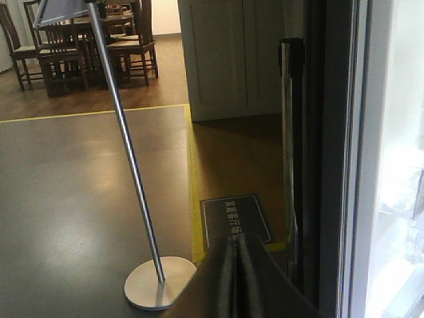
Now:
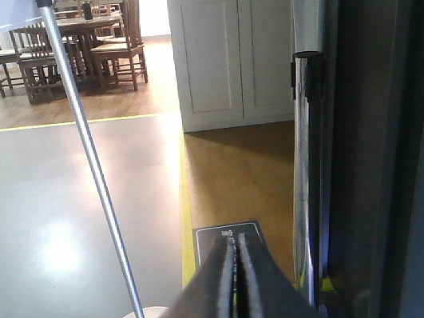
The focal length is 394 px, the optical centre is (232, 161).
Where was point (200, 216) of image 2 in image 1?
[206, 191]
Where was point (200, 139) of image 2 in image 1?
[206, 127]
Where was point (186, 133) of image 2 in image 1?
[194, 122]
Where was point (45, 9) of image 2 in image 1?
[91, 4]
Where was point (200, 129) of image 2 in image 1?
[206, 119]
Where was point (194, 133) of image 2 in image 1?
[201, 122]
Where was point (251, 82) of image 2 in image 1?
[255, 76]
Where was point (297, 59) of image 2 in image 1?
[282, 44]
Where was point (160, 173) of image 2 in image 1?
[170, 156]
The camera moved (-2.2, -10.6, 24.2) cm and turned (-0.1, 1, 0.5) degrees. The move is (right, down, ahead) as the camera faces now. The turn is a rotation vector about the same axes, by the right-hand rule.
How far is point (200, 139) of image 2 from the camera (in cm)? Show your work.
In image 1: (206, 127)
Lens distortion: small
Corrected for the turn = (206, 127) rotated by (0.1, -1, -0.5) degrees = (199, 127)
Parallax in y = 127 - 139 = -12 px
Pixels from centre = 127 - 161 = -34 px
Depth = (focal length · move down - pixels from centre · move ahead) / parallax = (394 · (-10.6) - (-34) · 24.2) / (-12) = (-4176.4 - (-822.8)) / (-12) = -3353.6 / (-12) = 279.5 cm
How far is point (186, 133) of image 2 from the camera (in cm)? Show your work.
In image 1: (194, 122)
Lens distortion: small
Corrected for the turn = (194, 122) rotated by (0.1, -1, -0.5) degrees = (187, 122)
Parallax in y = 122 - 133 = -11 px
Pixels from centre = 122 - 161 = -39 px
Depth = (focal length · move down - pixels from centre · move ahead) / parallax = (394 · (-10.6) - (-39) · 24.2) / (-11) = (-4176.4 - (-943.8)) / (-11) = -3232.6 / (-11) = 293.9 cm
